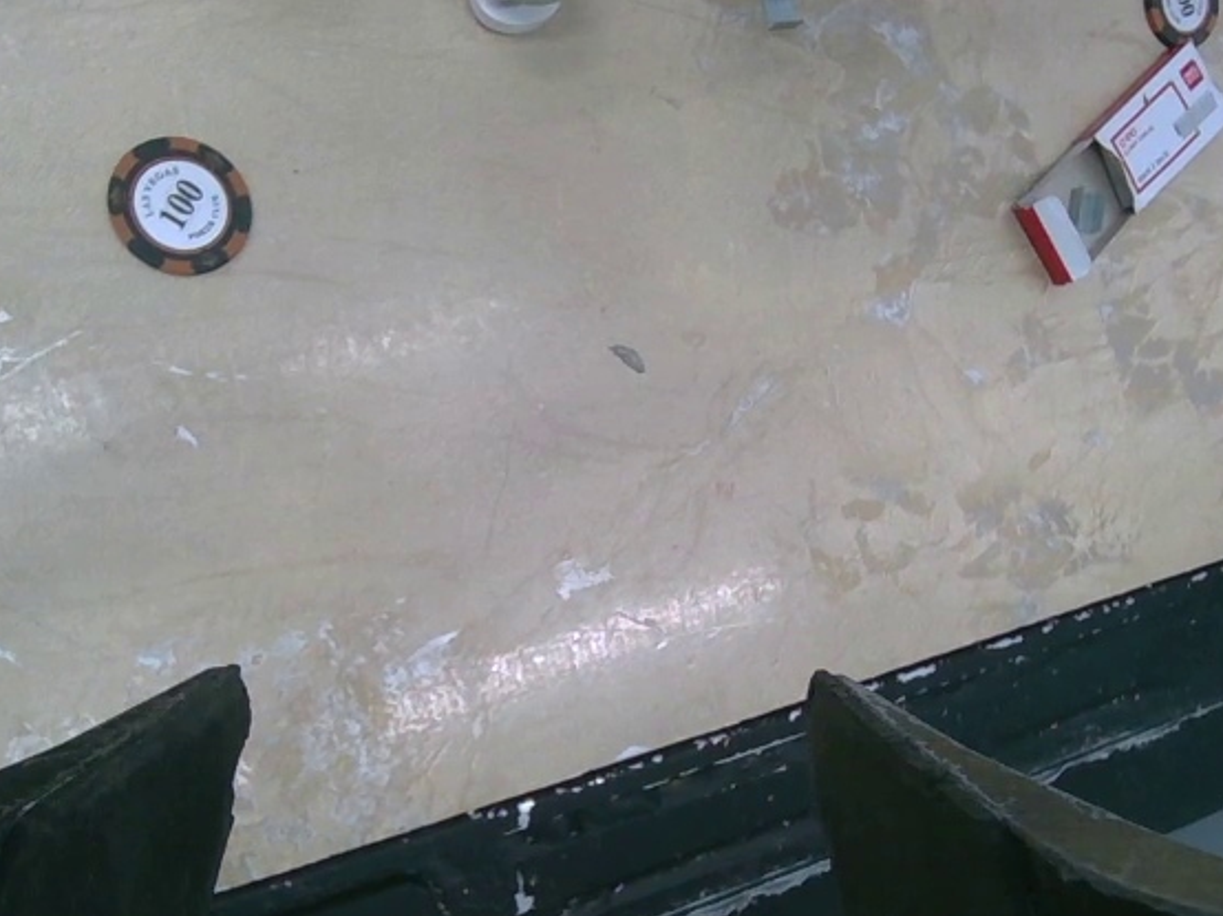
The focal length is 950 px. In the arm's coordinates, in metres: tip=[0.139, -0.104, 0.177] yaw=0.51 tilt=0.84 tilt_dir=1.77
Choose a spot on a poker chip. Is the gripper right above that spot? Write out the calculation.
Poker chip: pixel (175, 184)
Where the gripper would land: (382, 580)
Gap right in the picture ≈ -0.060 m
Gap up in the picture ≈ 0.120 m
Picture right, in the arm's axes = (cos(yaw), sin(yaw)) = (cos(0.51), sin(0.51)) = (0.873, 0.488)
Picture up, in the arm's axes = (-sin(yaw), cos(yaw)) = (-0.488, 0.873)
Move = gap right × picture right + gap up × picture up = -0.060 × (0.873, 0.488) + 0.120 × (-0.488, 0.873) = (-0.111, 0.075) m
Goal = tip + move = (0.139, -0.104) + (-0.111, 0.075) = (0.028, -0.029) m
Length of the move = √((-0.111)² + 0.075²) = 0.134 m
Lined up (within 0.02 m)? 0.134 ≥ 0.02, so no
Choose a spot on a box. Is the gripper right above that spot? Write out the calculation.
Box: pixel (1171, 111)
Where the gripper would land: (382, 580)
Gap right in the picture ≈ 0.322 m
Gap up in the picture ≈ 0.187 m
Picture right, in the arm's axes = (cos(yaw), sin(yaw)) = (cos(0.51), sin(0.51)) = (0.873, 0.488)
Picture up, in the arm's axes = (-sin(yaw), cos(yaw)) = (-0.488, 0.873)
Move = gap right × picture right + gap up × picture up = 0.322 × (0.873, 0.488) + 0.187 × (-0.488, 0.873) = (0.190, 0.320) m
Goal = tip + move = (0.139, -0.104) + (0.190, 0.320) = (0.329, 0.216) m
Length of the move = √(0.190² + 0.320²) = 0.372 m
Lined up (within 0.02 m)? 0.372 ≥ 0.02, so no
